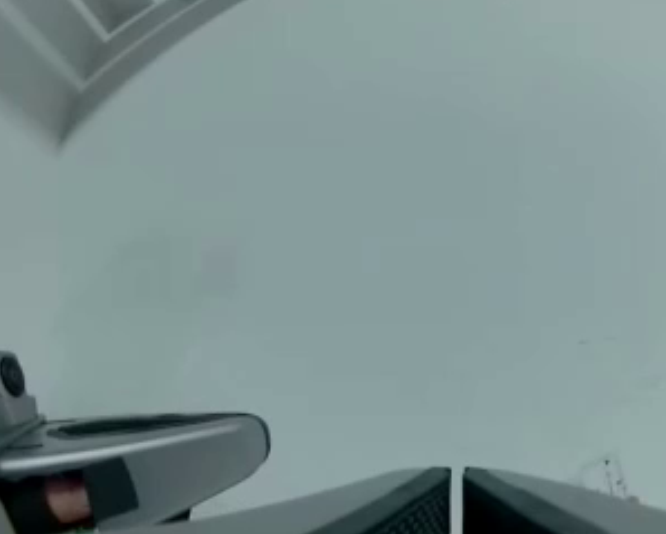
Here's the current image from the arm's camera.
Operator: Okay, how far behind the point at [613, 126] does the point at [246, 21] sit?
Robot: 24.7 centimetres
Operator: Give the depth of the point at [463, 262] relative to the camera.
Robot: 47.9 centimetres
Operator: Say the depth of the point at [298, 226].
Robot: 55.0 centimetres
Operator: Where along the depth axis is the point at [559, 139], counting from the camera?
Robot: 50.8 centimetres
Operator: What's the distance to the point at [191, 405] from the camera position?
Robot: 50.8 centimetres
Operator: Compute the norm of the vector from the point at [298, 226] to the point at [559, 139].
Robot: 48.9 centimetres
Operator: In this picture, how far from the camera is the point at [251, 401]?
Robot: 48.9 centimetres
